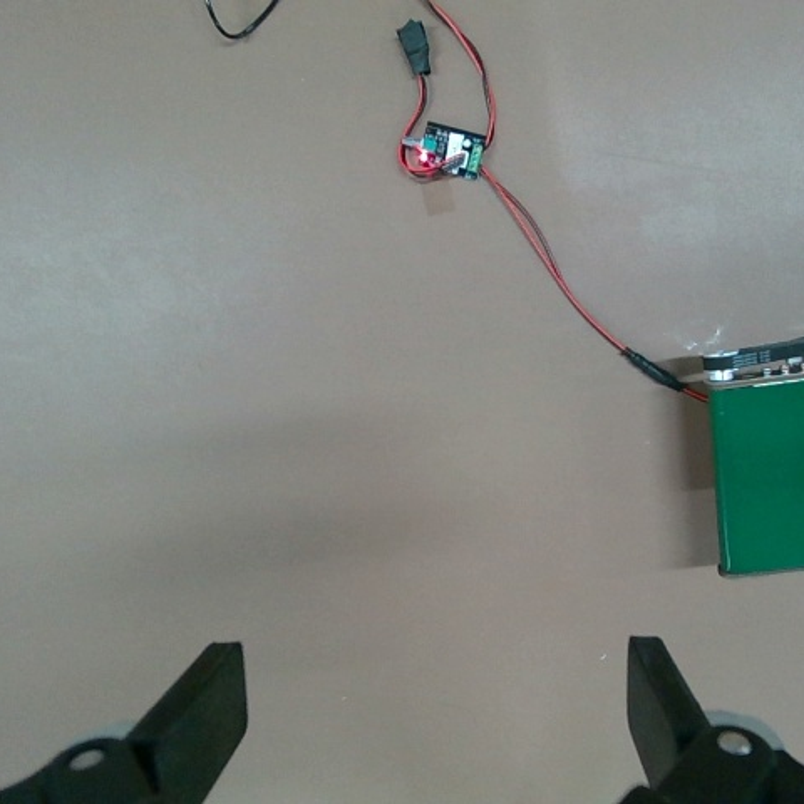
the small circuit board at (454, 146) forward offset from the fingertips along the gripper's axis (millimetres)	375
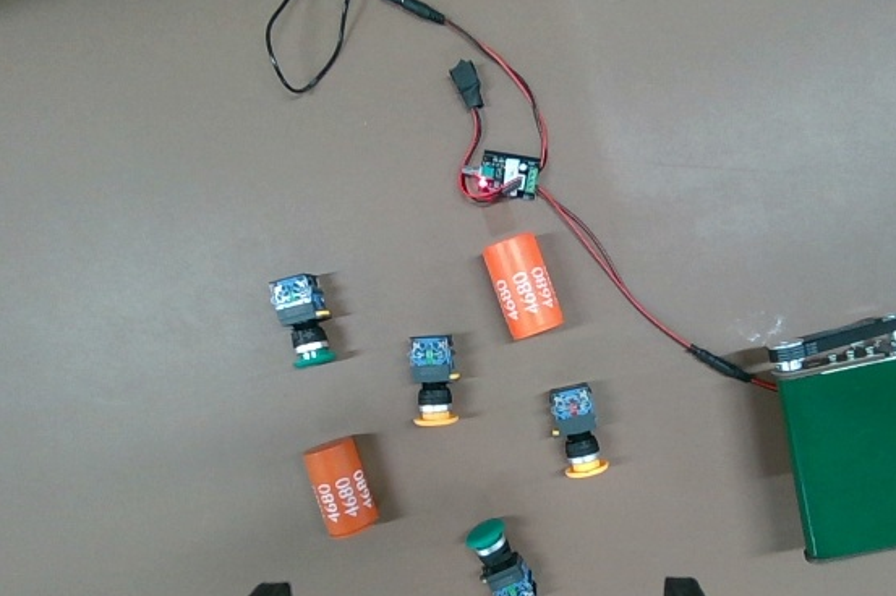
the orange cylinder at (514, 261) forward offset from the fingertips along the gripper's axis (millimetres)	356
